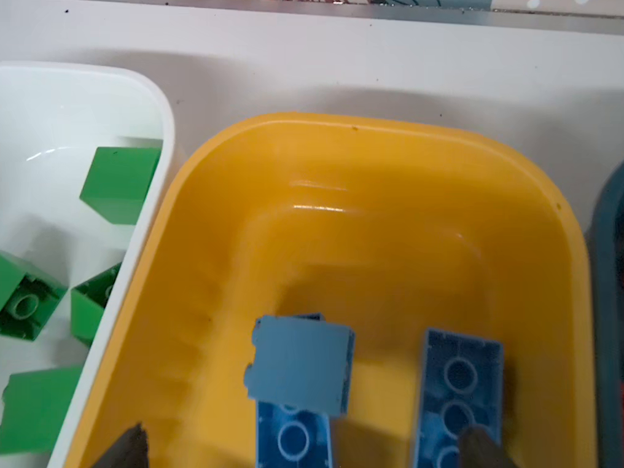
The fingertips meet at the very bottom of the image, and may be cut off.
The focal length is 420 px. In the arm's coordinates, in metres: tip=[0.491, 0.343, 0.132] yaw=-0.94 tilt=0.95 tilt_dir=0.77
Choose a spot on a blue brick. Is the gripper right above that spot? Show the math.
Blue brick: at (460, 395)
Where the gripper would land: (344, 441)
Gap right in the image ≈ 0.050 m
Gap up in the image ≈ 0.016 m
Image right, in the arm's axes = (cos(yaw), sin(yaw)) = (cos(-0.94), sin(-0.94)) = (0.590, -0.808)
Image up, in the arm's axes = (-sin(yaw), cos(yaw)) = (0.808, 0.590)
Move = gap right × image right + gap up × image up = 0.050 × (0.590, -0.808) + 0.016 × (0.808, 0.590) = (0.042, -0.031) m
Goal = tip + move = (0.491, 0.343) + (0.042, -0.031) = (0.533, 0.312) m
Length of the move = √(0.042² + (-0.031)²) = 0.052 m
Lined up (within 0.02 m)? 0.052 ≥ 0.02, so no
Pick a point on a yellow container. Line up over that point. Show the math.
Yellow container: at (402, 228)
Where the gripper would land: (344, 441)
Gap right in the image ≈ 0.035 m
Gap up in the image ≈ 0.092 m
Image right, in the arm's axes = (cos(yaw), sin(yaw)) = (cos(-0.94), sin(-0.94)) = (0.590, -0.808)
Image up, in the arm's axes = (-sin(yaw), cos(yaw)) = (0.808, 0.590)
Move = gap right × image right + gap up × image up = 0.035 × (0.590, -0.808) + 0.092 × (0.808, 0.590) = (0.095, 0.026) m
Goal = tip + move = (0.491, 0.343) + (0.095, 0.026) = (0.586, 0.369) m
Length of the move = √(0.095² + 0.026²) = 0.098 m
Lined up before moving (within 0.02 m)? 0.098 ≥ 0.02, so no
